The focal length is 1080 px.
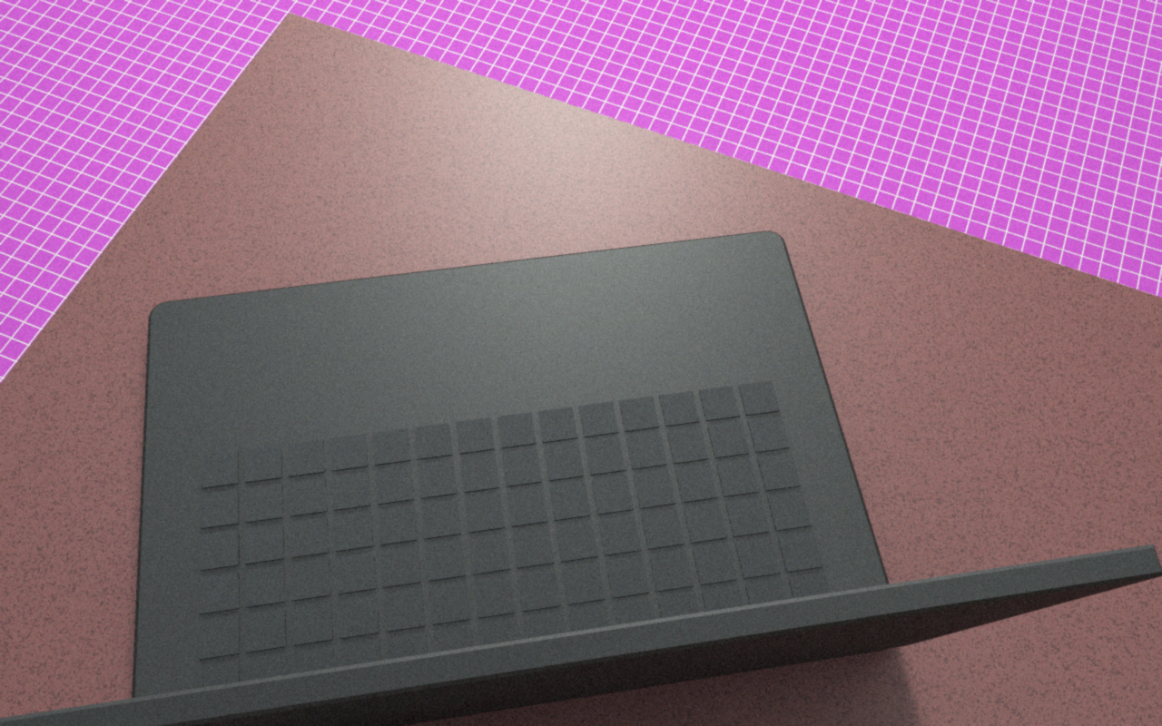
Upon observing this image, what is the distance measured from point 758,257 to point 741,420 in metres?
0.093

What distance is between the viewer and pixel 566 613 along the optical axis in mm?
454

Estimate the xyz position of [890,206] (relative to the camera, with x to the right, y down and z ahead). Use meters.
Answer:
(0.407, -0.206, 1.423)

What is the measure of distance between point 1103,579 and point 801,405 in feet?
0.787

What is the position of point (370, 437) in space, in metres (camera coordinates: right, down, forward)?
(-0.096, 0.034, 0.492)

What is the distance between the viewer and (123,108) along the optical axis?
1.480 m

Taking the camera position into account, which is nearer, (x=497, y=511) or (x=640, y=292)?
(x=497, y=511)

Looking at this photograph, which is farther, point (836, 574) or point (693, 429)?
point (693, 429)

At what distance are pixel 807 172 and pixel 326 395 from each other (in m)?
1.070

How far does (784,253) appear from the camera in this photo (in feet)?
1.794

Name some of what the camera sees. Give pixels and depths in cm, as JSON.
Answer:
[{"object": "laptop", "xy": [511, 495], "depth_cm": 47.8}]

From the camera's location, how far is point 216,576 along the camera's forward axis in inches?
18.01

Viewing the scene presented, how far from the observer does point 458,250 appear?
0.558 metres

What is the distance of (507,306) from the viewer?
1.732ft

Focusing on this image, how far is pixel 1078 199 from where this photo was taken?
1435mm

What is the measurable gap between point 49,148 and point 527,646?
142.0 centimetres

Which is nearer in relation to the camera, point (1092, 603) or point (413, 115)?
point (1092, 603)

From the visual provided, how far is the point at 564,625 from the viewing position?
0.451m
